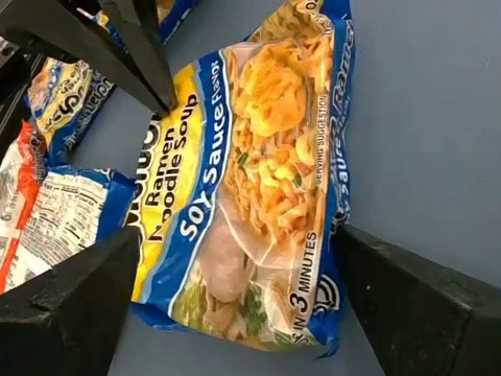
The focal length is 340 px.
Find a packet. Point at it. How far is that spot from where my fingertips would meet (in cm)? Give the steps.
Where the fingertips would meet: pixel (245, 244), depth ≈ 10.9 cm
Packet: pixel (239, 210), depth ≈ 11.9 cm
Forward = object depth − fingertip depth = 11.9 − 10.9 = 1.0 cm
Right of the fingertips ≈ -0.1 cm
Down from the fingertips ≈ -1.0 cm
Distance = √(forward² + right² + down²) = √(1.0² + (-0.1)² + (-1.0)²) = 1.4 cm
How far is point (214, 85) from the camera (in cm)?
15.0
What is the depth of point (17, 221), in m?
0.256
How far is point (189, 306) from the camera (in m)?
0.124
